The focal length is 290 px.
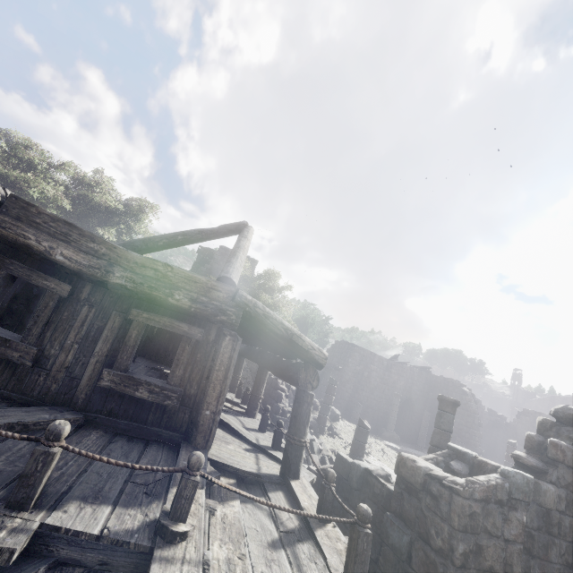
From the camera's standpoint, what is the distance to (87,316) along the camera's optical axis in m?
5.09

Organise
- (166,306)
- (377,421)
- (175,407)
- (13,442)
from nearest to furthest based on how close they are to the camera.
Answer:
(13,442) → (175,407) → (166,306) → (377,421)

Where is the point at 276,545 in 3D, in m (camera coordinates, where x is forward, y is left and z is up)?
(3.76, 0.14, -3.40)

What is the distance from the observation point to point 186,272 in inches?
226

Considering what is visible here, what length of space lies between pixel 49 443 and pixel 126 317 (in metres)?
2.69

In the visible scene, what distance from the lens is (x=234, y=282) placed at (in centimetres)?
595

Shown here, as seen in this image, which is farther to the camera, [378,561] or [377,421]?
[377,421]

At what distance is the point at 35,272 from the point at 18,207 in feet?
4.12

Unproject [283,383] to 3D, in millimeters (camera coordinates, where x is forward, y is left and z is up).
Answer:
(13922, 152, -4720)

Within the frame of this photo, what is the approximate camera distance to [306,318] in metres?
41.9

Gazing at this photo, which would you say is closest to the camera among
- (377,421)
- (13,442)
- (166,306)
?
(13,442)

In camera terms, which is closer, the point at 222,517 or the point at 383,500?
the point at 222,517

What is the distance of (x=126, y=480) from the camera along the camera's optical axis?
371 cm

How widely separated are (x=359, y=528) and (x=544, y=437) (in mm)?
5383

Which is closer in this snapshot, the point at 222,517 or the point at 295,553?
the point at 295,553

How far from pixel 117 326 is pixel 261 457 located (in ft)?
14.1

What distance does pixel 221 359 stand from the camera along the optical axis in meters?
5.47

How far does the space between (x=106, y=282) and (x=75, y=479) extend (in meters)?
3.08

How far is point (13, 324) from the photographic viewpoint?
6.68 metres

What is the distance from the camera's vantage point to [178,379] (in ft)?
17.3

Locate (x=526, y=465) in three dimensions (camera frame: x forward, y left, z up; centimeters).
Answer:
(558, -468, -348)

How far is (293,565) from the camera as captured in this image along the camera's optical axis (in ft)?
11.4

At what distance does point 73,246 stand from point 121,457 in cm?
369
